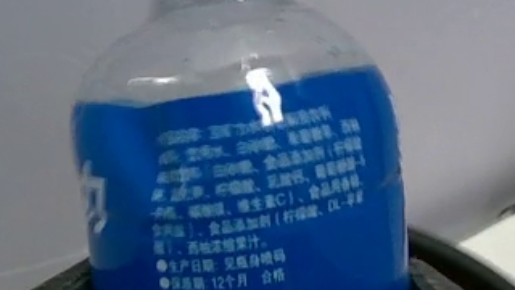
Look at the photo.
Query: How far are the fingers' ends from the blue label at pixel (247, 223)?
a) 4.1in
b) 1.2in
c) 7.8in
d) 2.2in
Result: d
